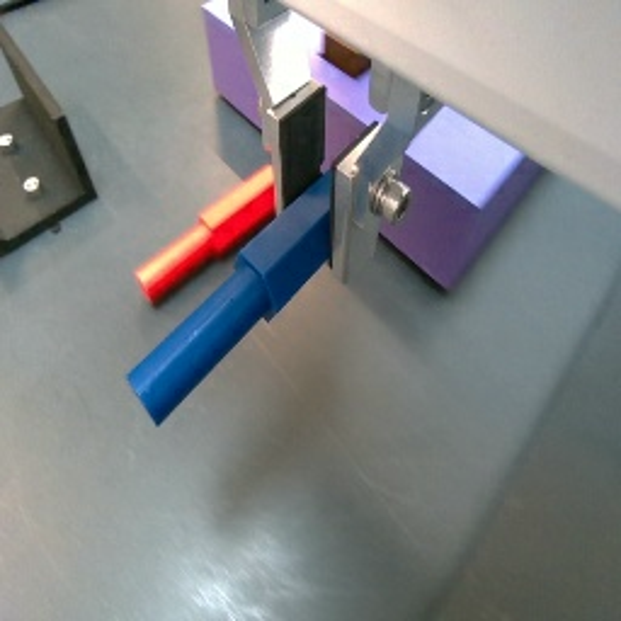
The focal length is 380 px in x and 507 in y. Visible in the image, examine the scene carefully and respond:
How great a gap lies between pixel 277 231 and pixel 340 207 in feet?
0.083

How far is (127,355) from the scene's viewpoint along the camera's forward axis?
0.206 meters

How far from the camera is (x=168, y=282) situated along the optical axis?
8.48 inches

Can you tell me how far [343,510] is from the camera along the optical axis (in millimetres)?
170

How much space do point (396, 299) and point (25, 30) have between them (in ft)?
1.347

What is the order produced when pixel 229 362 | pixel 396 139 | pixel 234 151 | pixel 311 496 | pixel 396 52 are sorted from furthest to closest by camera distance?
pixel 234 151
pixel 229 362
pixel 311 496
pixel 396 139
pixel 396 52

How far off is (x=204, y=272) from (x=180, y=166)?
84 millimetres

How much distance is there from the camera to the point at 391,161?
0.122 metres

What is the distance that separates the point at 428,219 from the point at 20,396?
227 mm

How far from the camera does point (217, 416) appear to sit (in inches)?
7.50

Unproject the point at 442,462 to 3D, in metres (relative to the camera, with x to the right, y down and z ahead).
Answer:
(0.067, 0.055, 0.181)

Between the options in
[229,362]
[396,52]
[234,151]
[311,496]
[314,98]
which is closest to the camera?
[396,52]

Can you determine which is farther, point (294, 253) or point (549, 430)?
point (549, 430)

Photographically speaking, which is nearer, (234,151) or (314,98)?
(314,98)

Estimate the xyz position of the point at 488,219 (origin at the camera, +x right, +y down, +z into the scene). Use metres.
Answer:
(0.105, -0.039, 0.213)

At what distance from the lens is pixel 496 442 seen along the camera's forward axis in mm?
186

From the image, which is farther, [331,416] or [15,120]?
[15,120]

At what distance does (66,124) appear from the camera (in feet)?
0.744

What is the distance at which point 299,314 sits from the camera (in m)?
0.219

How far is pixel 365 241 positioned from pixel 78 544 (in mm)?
155

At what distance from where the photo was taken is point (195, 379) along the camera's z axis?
0.122 meters

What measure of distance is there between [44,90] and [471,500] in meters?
0.298

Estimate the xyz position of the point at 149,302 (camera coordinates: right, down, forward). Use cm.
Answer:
(-9.1, -0.4, 22.2)
